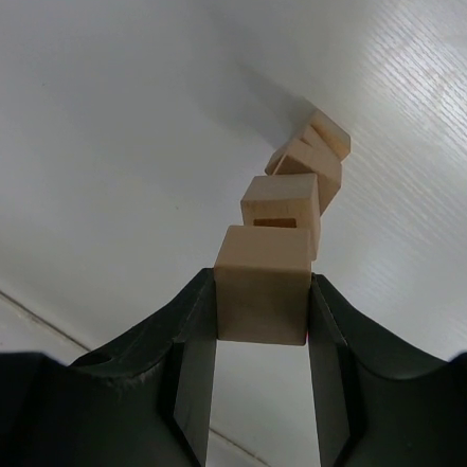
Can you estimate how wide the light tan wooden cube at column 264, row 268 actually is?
29mm
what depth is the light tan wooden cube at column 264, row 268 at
127mm
